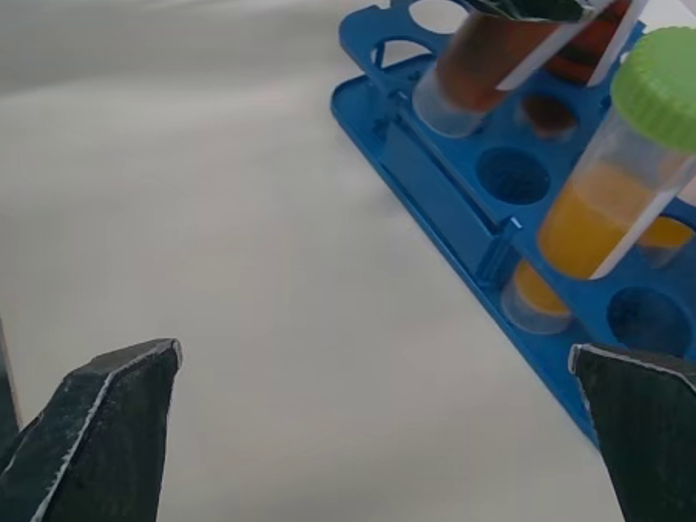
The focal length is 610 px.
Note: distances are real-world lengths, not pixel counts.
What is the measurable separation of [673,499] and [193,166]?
0.234 metres

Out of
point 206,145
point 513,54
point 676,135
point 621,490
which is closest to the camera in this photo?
point 621,490

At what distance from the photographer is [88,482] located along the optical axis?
0.062 metres

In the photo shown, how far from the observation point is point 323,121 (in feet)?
0.964

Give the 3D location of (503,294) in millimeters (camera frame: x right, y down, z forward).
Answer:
(61, 13, 241)

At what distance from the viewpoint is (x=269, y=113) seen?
11.50 inches

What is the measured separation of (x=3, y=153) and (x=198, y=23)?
0.392 ft

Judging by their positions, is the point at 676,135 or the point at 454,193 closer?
the point at 676,135

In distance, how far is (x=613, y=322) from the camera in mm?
219

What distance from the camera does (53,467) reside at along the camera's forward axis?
2.33 inches

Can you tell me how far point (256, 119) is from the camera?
289 millimetres

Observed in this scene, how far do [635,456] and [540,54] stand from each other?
168 millimetres

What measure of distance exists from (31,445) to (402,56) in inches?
10.20

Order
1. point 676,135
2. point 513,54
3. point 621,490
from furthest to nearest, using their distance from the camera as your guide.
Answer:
1. point 513,54
2. point 676,135
3. point 621,490

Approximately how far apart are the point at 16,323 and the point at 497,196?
0.623 ft

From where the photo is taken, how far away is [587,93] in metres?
0.261

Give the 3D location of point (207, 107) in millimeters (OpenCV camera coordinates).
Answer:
(-66, -72, 289)

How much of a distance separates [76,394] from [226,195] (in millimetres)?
200

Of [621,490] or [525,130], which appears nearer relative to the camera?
[621,490]

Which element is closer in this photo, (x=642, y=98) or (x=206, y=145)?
(x=642, y=98)

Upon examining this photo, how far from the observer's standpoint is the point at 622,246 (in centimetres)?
19.8

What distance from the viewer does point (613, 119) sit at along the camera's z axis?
0.560ft

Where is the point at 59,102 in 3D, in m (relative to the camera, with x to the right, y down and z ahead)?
(-0.133, -0.073, 0.279)
